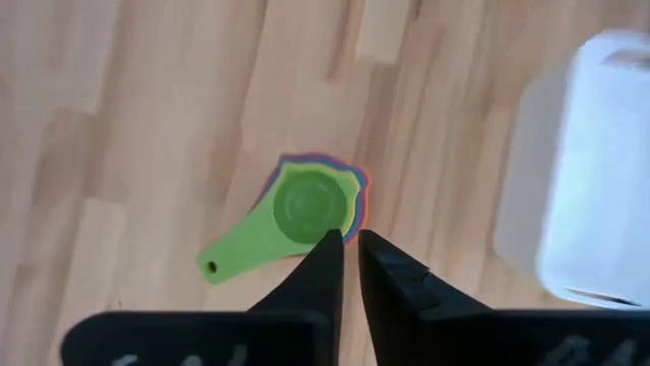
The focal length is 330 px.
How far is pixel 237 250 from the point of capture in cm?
25.1

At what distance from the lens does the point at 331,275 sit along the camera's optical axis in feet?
0.239

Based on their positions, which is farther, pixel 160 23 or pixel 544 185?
pixel 160 23

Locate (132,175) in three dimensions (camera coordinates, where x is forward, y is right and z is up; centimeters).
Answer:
(31.6, -18.3, 1.0)

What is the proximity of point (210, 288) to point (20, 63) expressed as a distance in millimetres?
283

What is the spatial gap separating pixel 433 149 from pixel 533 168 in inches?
3.34

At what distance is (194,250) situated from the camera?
316 millimetres

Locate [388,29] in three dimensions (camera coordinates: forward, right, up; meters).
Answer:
(0.316, 0.063, 0.150)

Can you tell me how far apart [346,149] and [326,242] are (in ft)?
0.763

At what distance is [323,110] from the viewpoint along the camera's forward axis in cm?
31.6

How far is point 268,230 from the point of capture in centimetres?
24.7

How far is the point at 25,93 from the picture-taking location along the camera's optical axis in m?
0.315

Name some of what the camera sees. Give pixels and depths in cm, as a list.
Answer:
- green cup (300, 203): 25.7 cm

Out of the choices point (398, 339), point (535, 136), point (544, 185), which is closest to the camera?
point (398, 339)

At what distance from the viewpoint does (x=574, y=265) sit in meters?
0.307

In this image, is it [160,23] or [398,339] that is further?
[160,23]

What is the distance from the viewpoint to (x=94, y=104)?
0.315 m

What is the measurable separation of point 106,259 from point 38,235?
0.070 meters
